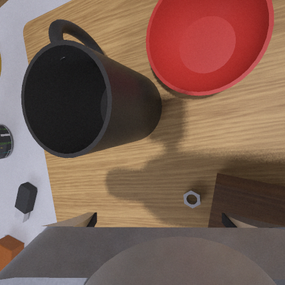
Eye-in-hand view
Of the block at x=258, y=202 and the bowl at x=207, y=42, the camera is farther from the bowl.
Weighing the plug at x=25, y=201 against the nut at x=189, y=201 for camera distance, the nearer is the nut.
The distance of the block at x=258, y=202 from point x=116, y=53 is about 7.8 inches.
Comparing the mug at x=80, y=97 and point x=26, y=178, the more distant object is point x=26, y=178.
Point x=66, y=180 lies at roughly 10.8 inches from the camera.
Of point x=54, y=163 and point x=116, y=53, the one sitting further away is point x=54, y=163.
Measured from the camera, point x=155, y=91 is 7.9 inches away.
